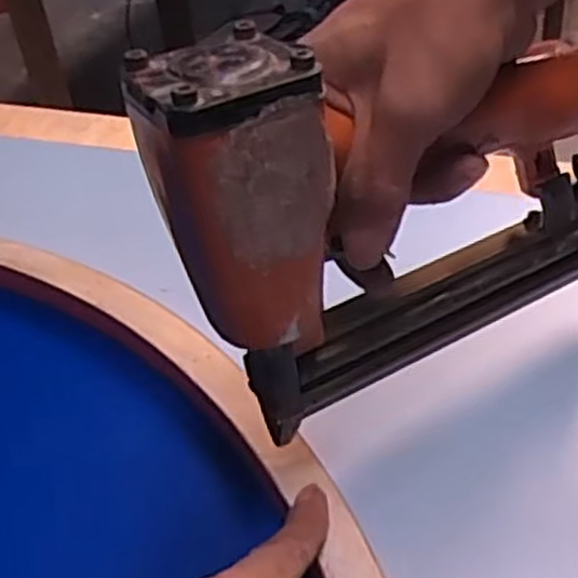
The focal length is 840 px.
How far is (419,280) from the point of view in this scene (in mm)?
380

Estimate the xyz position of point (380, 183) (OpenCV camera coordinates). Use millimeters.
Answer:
(33, -38, 298)

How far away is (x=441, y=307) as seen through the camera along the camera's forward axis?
0.376 metres

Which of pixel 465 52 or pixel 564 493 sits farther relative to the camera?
pixel 564 493

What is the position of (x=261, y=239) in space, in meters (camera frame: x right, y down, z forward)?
(-0.009, -0.017, 0.287)

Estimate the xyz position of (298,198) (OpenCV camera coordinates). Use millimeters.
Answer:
(3, -31, 286)

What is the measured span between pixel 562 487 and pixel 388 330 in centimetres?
13.1

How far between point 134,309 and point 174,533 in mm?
121

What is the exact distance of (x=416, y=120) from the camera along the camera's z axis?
289mm

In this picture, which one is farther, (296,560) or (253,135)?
(296,560)

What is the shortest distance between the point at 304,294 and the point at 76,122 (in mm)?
409

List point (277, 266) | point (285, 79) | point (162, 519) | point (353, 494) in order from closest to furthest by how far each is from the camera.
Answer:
point (285, 79), point (277, 266), point (353, 494), point (162, 519)

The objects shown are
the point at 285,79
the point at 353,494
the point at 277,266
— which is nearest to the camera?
the point at 285,79

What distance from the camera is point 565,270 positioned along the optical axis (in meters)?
0.408

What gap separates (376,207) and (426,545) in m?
0.176

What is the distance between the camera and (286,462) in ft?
1.255

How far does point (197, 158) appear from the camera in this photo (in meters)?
0.262

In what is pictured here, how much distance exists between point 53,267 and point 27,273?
0.017 meters

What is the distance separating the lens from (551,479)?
0.416 m

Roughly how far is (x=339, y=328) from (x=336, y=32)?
12.7 centimetres

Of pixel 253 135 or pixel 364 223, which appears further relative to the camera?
pixel 364 223

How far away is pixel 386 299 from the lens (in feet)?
1.215

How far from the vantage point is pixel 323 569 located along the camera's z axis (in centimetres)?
34.5
